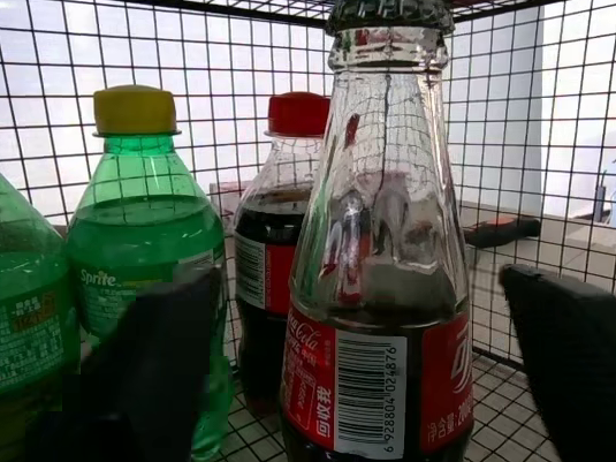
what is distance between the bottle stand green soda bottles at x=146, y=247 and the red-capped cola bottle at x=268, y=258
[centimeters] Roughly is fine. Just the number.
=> 5
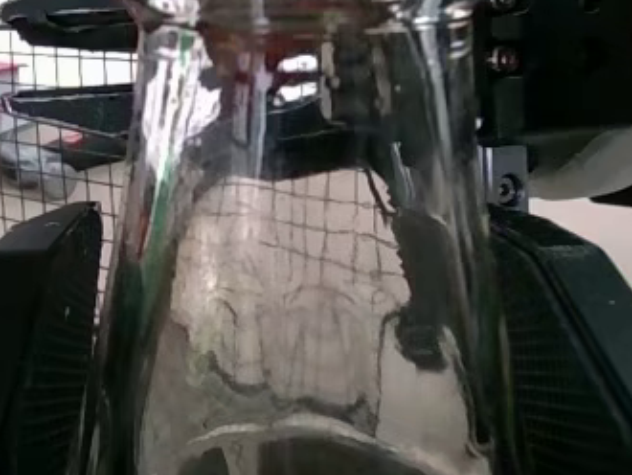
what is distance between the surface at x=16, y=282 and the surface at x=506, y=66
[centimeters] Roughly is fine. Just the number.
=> 9
